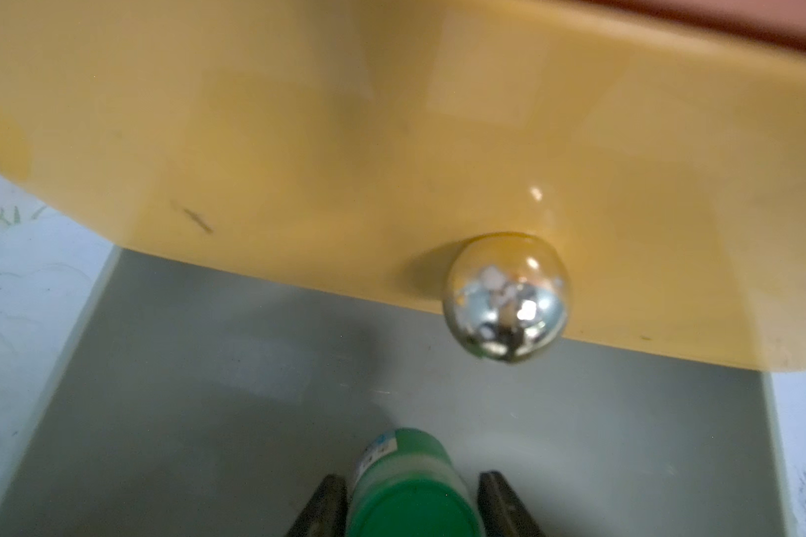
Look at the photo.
the green paint can @ (415, 522) distance from fingertips (m) ... 0.020
